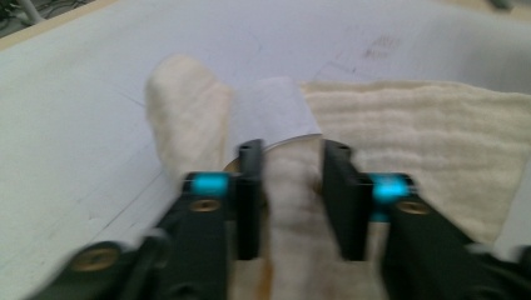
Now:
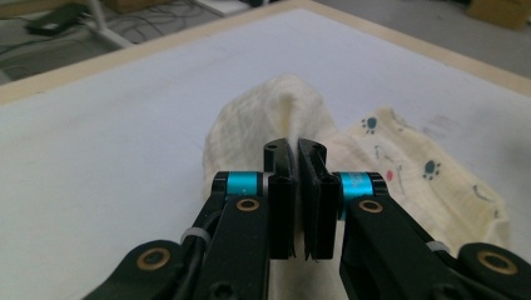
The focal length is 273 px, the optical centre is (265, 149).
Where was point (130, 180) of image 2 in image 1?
[66, 146]
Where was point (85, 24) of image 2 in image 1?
[15, 16]
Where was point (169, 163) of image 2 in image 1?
[107, 123]
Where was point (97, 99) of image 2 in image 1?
[17, 73]
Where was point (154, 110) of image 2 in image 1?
[85, 75]
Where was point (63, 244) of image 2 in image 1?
out of view
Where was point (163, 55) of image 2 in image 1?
[89, 20]
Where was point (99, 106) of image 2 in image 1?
[21, 80]
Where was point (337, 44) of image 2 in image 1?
out of view
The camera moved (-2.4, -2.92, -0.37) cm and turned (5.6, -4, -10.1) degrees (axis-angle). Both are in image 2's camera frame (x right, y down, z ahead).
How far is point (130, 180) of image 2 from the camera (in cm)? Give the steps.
Match in image 1: (66, 146)
Lens distortion: small
Without the rotation = (66, 146) rotated by (-5.6, 4, 10.1) degrees = (95, 141)
Parallax in y = 141 - 180 = -39 px
Pixels from centre = 141 - 149 = -8 px
Depth = (focal length × move down - pixels from centre × move ahead) / parallax = (273 × (-2.92) - (-8) × (-0.37)) / (-39) = (-797.16 - 2.96) / (-39) = -800.12 / (-39) = 20.5 cm
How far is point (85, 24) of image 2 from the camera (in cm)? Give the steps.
Match in image 1: (15, 16)
Lens distortion: small
Without the rotation = (15, 16) rotated by (-5.6, 4, 10.1) degrees = (80, 18)
Parallax in y = 18 - 24 = -6 px, too small to triangulate
Depth ≈ 172.1 cm
